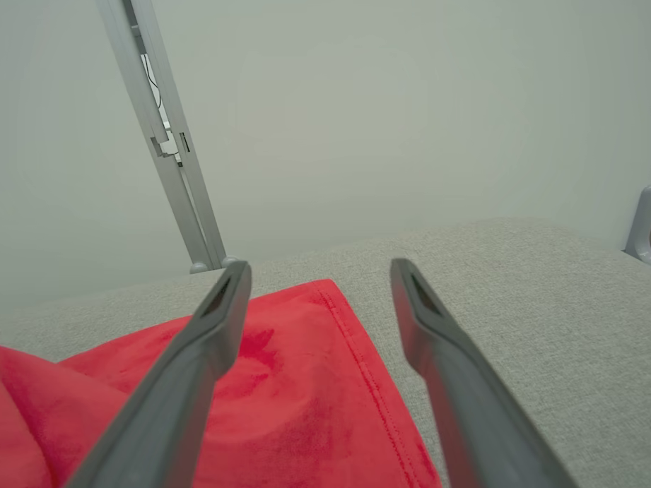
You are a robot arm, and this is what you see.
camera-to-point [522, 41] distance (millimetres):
629
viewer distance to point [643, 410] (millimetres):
207
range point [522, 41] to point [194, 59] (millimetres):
580
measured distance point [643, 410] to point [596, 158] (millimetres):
704
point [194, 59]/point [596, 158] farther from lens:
point [596, 158]
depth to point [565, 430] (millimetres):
202
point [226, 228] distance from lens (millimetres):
704
